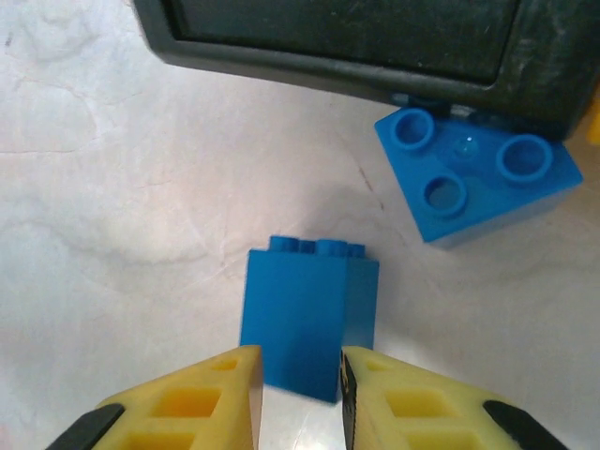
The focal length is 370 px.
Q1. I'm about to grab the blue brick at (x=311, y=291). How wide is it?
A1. Roughly 4.0 centimetres

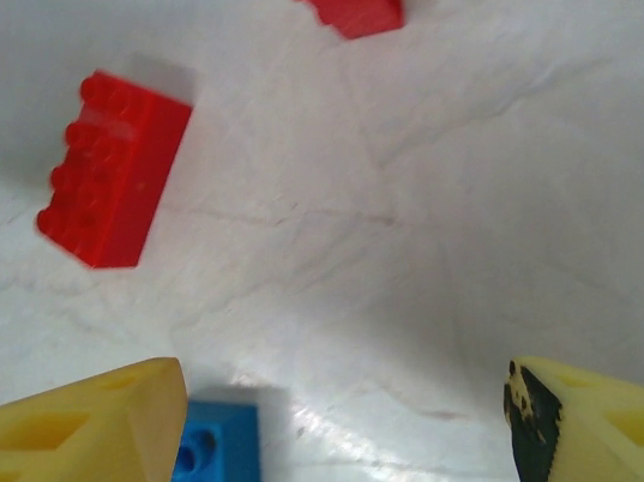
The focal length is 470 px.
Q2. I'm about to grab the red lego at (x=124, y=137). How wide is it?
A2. Roughly 3.5 centimetres

